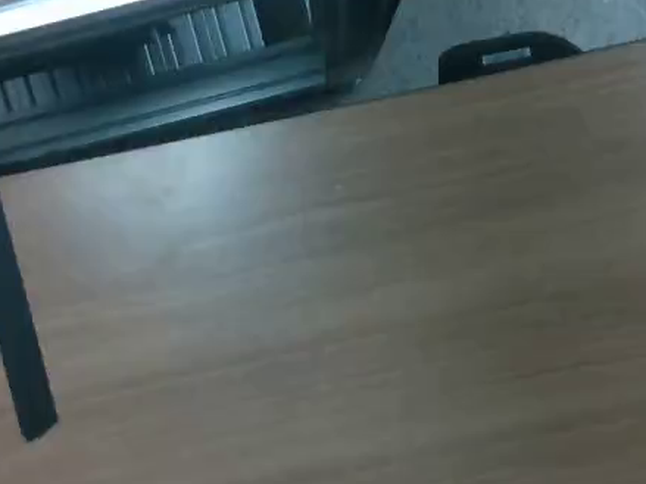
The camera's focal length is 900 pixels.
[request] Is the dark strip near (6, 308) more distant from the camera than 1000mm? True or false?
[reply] False
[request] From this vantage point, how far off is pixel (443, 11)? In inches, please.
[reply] 48.4in
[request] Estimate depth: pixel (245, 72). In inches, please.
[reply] 42.2in
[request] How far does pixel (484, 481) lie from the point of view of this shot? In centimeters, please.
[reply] 54.9cm
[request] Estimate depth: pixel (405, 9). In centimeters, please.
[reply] 122.8cm
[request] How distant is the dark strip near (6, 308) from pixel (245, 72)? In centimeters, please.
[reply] 58.8cm
